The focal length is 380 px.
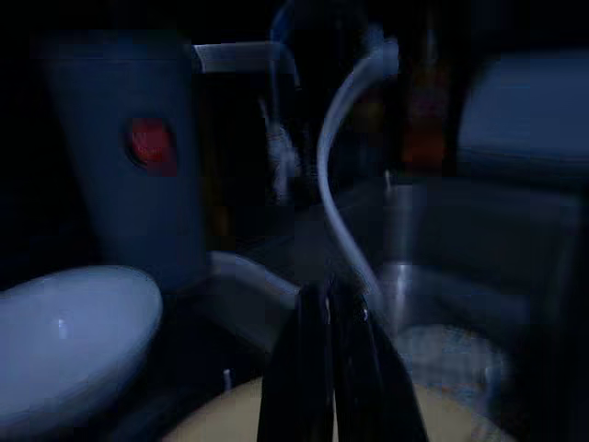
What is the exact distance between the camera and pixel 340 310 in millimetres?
88

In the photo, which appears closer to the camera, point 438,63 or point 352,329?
point 352,329

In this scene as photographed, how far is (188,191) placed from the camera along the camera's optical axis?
1.252ft

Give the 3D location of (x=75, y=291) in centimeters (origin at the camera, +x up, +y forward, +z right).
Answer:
(-6.3, 31.9, -19.3)

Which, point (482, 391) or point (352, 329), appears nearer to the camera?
point (352, 329)

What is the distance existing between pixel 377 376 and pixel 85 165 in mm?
349

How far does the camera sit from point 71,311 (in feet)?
1.026

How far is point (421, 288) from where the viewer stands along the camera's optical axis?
70.5 cm

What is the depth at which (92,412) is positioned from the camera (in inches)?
9.45

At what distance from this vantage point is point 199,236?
414 mm

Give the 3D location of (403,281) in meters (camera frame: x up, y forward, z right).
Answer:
(-0.119, 0.713, 0.201)

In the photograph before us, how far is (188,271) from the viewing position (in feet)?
1.338

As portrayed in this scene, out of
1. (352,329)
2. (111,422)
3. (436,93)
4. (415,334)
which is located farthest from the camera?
(436,93)

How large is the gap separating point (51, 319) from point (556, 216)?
2.222 ft

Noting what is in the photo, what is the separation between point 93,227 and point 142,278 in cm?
10.8

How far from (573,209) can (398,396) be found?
64.6 centimetres

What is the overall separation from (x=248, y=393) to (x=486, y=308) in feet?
1.748

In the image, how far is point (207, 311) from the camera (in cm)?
36.3

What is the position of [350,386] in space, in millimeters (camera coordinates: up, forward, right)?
(-31, 69, 10)

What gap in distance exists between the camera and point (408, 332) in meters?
0.574

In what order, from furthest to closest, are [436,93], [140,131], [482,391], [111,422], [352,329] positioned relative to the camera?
1. [436,93]
2. [482,391]
3. [140,131]
4. [111,422]
5. [352,329]

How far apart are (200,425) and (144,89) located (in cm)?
26.6
